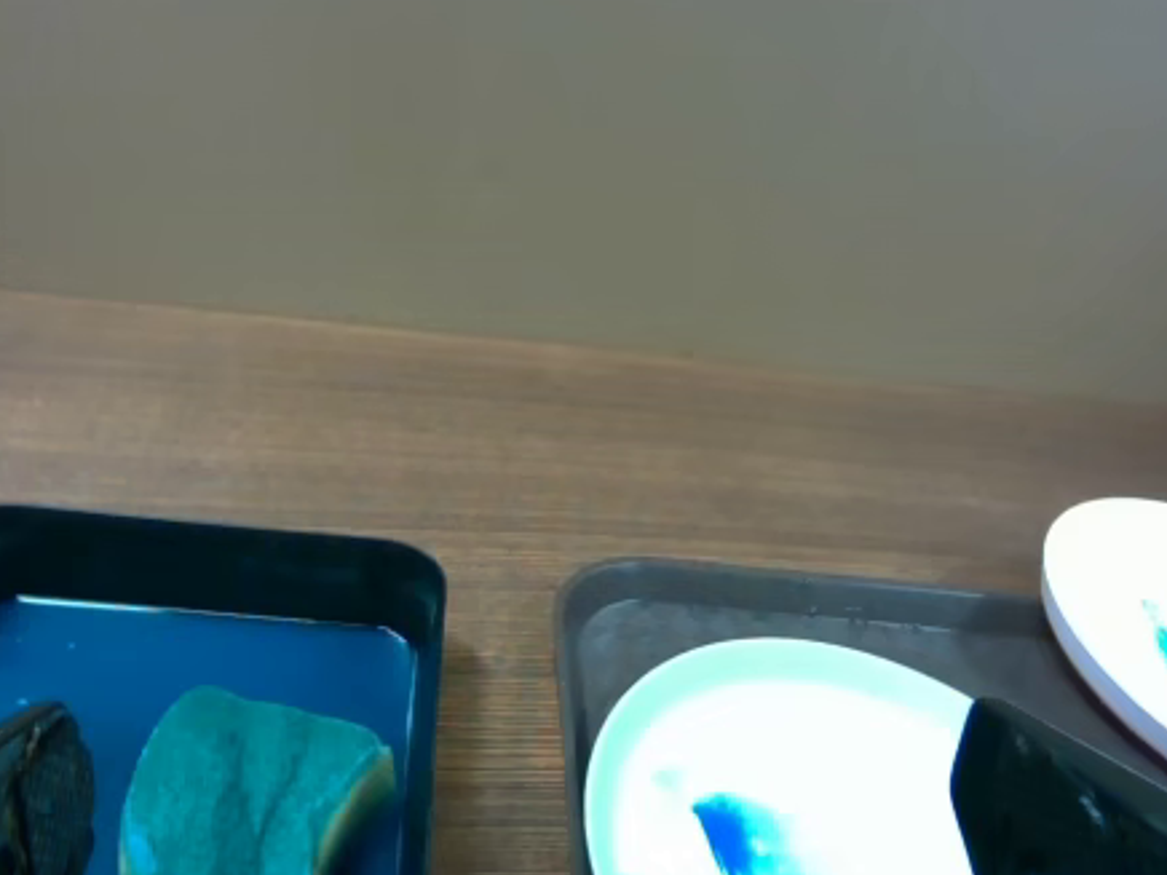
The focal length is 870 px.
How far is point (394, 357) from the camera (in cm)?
57.0
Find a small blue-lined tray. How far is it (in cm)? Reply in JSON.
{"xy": [202, 544], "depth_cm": 32.9}
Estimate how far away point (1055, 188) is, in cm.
58.9
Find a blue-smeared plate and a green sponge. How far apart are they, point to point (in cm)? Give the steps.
Blue-smeared plate: pixel (788, 747), depth ~ 32.1 cm
Green sponge: pixel (255, 790), depth ~ 24.5 cm
Gap in the image plane ~ 17.5 cm
Depth gap = 32.1 - 24.5 = 7.6 cm
Distance = sqrt(gap in the image plane**2 + depth gap**2) = sqrt(17.5**2 + 7.6**2) = 19.1 cm
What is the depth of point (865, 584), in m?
0.399
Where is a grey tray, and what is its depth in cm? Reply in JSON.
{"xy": [788, 600], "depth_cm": 39.5}
